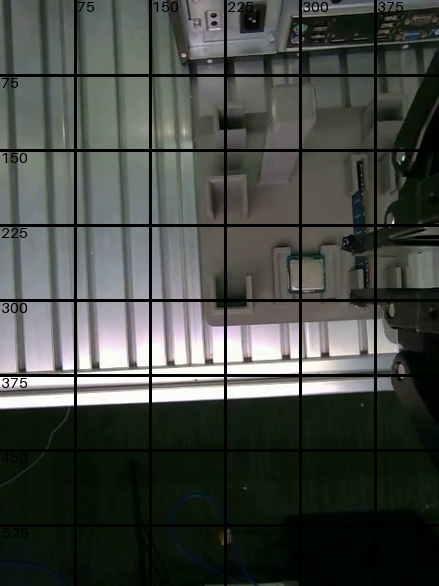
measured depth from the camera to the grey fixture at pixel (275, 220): 14.6 inches
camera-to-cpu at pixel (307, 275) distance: 14.0 inches
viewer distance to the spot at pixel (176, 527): 48.2 inches
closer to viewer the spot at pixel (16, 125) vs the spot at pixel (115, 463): The spot at pixel (16, 125)
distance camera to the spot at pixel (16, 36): 15.3 inches
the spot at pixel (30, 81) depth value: 15.3 inches
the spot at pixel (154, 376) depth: 14.9 inches
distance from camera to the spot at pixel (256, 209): 14.7 inches
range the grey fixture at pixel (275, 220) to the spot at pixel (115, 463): 45.8 inches
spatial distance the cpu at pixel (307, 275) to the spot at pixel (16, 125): 13.7 inches
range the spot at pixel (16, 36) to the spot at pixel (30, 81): 2.0 inches
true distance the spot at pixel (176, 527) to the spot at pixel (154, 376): 43.6 inches
